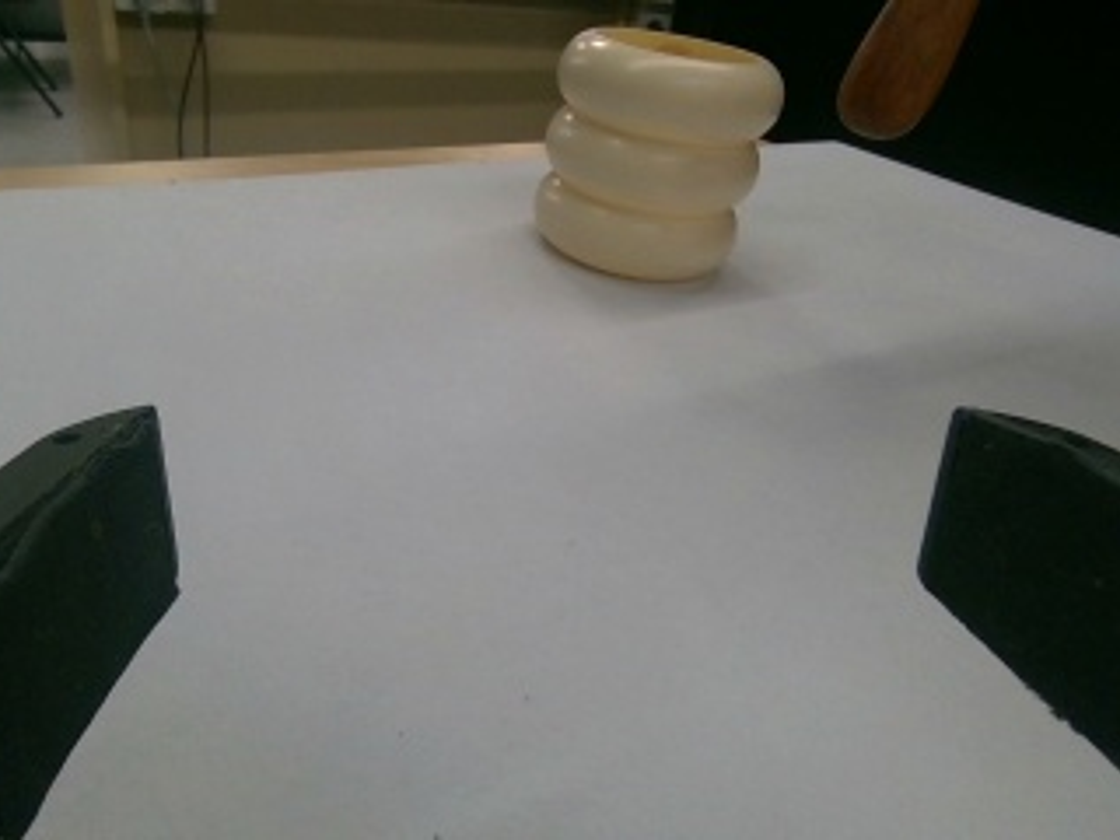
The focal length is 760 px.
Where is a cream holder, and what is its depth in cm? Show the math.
Location: (673, 96)
Endpoints: (546, 136), (753, 175)
Apparent size = sqrt((753 - 546)^2 + (175 - 136)^2) = 211 px
Physical size: about 9.7 cm
Distance from the camera = focal length * physical size / apparent size = 760 * 9.7 / 211 = 34.9 cm
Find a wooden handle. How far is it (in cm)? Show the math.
Location: (915, 36)
Endpoints: (865, 41), (944, 80)
Apparent size = sqrt((944 - 865)^2 + (80 - 41)^2) = 88 px
Physical size: about 2.8 cm
Distance from the camera = focal length * physical size / apparent size = 760 * 2.8 / 88 = 24.2 cm
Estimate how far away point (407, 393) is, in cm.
26.7
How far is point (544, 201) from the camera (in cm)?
37.9
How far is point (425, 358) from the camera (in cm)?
28.7
